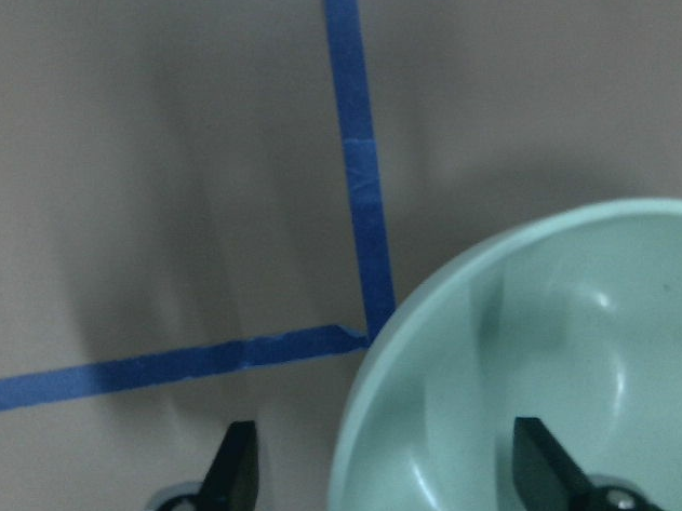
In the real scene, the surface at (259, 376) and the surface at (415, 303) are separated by 5.3 cm, point to point.
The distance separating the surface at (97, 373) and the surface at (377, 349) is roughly 8.3 cm.
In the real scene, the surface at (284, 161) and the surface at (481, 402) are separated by 9.6 cm, point to point.
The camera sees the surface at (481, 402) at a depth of 15.6 cm.
